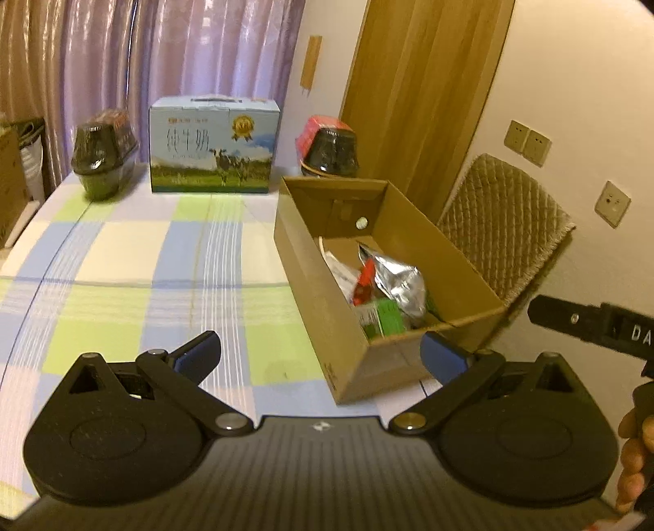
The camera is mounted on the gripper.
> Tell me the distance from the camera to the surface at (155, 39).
approx. 100.4 cm
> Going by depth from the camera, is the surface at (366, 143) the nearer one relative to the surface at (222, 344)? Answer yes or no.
no
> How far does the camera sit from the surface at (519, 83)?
approx. 69.7 cm
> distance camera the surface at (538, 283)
approx. 71.0 cm
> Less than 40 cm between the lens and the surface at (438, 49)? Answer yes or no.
no
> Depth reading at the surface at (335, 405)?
approx. 33.9 cm
